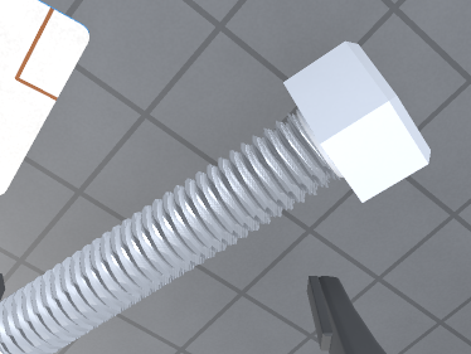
the bolt left or right of hand: right
end effector aim correction toward the spot at pixel 160,69: 0.1 centimeters to the right, then 4.5 centimeters up
Image-frame vertical shift to point the gripper at the bolt: up
